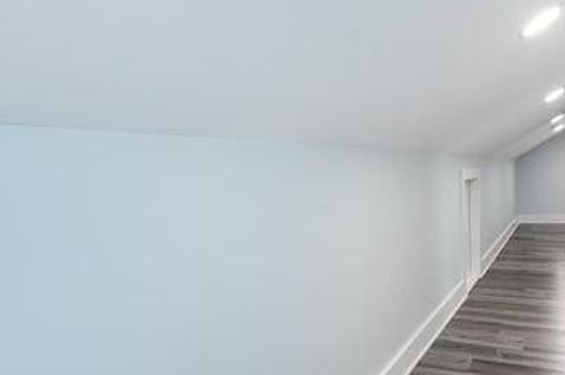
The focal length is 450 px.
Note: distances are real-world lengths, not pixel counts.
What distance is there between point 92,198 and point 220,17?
0.54m

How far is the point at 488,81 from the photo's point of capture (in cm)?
229

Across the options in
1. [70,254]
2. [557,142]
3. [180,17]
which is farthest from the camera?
[557,142]

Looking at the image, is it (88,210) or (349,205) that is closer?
(88,210)

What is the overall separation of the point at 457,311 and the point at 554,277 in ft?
6.02

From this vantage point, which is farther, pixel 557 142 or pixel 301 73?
pixel 557 142

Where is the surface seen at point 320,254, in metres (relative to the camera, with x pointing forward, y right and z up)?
(2.01, 0.18, -0.29)

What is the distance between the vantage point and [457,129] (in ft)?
9.98

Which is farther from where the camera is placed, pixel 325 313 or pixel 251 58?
pixel 325 313

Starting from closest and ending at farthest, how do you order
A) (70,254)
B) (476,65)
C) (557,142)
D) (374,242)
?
(70,254)
(476,65)
(374,242)
(557,142)

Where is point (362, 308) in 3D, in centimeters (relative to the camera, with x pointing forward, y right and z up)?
(240, 44, -64)

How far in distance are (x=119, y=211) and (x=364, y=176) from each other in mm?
1460

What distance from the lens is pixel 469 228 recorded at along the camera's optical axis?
4976mm

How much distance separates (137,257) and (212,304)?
0.33 meters

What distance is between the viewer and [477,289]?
4805 mm

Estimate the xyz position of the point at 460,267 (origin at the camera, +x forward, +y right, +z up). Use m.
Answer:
(4.42, 1.81, -0.80)

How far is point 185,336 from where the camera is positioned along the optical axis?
1376mm

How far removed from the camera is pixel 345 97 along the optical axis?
1584mm

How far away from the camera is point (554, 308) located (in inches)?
160

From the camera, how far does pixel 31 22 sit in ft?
2.51

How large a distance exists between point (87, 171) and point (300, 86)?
621mm

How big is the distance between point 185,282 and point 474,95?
74.0 inches

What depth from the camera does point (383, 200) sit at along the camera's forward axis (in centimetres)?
261
